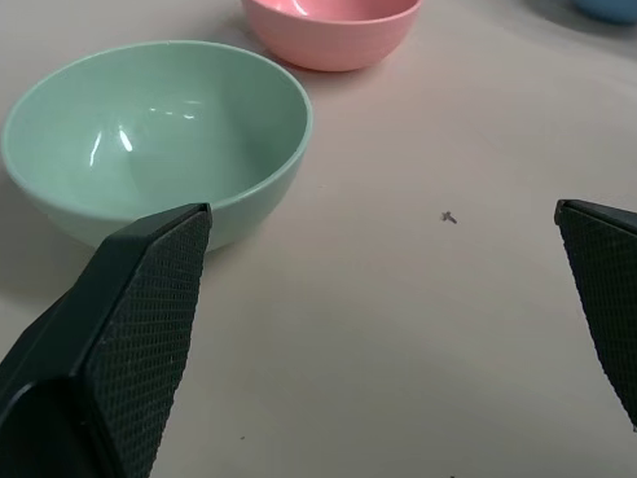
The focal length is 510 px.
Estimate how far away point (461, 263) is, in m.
0.24
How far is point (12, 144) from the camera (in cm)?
19.9
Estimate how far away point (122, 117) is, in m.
0.26
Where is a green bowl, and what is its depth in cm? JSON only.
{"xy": [157, 140], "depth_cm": 27.0}
